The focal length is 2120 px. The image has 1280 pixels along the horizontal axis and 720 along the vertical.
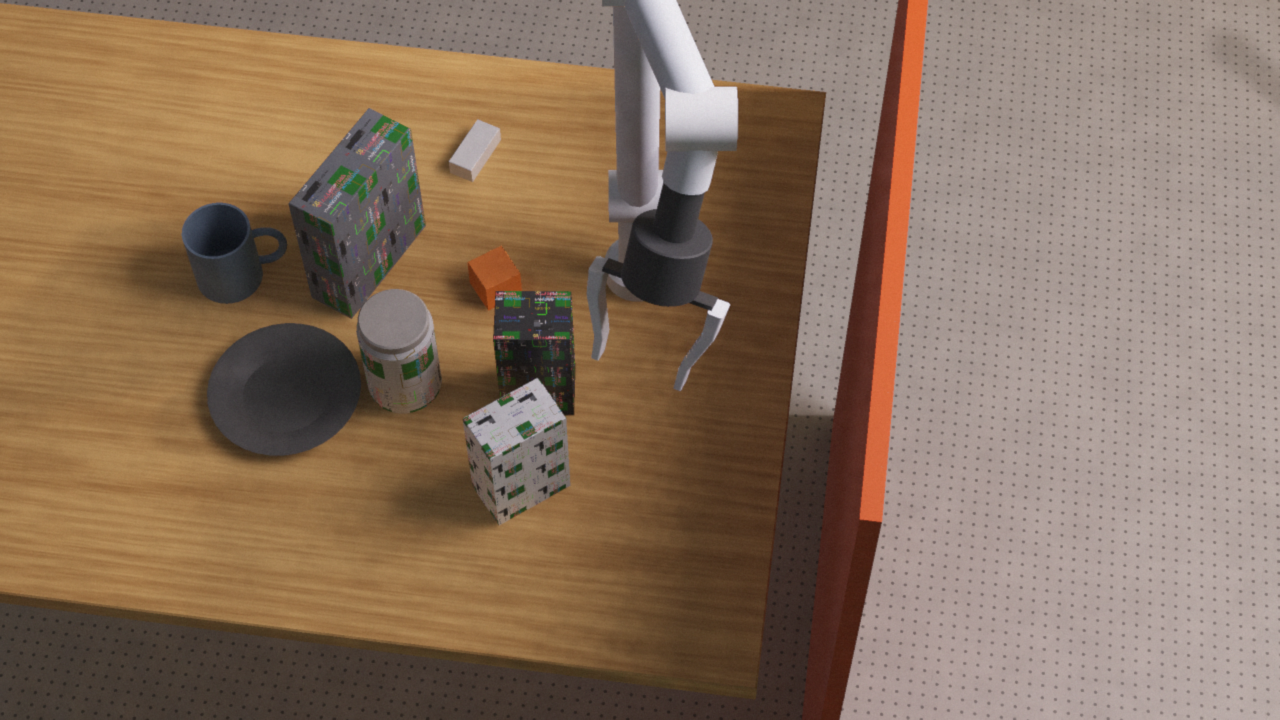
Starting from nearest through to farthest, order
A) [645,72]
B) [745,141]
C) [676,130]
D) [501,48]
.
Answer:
1. [676,130]
2. [645,72]
3. [745,141]
4. [501,48]

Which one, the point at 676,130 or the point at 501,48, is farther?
the point at 501,48

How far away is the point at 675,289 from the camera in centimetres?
203.7

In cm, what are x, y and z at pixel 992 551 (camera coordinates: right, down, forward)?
(54.5, 29.6, 328.2)

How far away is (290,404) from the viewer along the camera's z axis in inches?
96.54

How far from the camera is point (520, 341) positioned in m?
2.308

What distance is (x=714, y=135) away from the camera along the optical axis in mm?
1935

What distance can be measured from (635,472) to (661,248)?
0.458 metres

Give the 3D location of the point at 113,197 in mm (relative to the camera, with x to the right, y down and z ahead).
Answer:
(-646, -200, 2608)

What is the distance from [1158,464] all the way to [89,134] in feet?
5.656

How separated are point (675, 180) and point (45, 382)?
89.8 centimetres

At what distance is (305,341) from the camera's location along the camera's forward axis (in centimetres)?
248.6

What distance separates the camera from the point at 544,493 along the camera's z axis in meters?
2.378

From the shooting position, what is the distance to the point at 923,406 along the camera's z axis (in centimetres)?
341.5

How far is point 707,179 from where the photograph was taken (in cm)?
198.5

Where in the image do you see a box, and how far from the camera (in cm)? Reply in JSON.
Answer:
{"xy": [536, 343], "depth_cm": 231.2}

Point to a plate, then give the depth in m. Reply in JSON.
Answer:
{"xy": [284, 389], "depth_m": 2.462}

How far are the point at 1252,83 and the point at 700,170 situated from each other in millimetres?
2081

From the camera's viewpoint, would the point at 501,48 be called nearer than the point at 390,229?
No
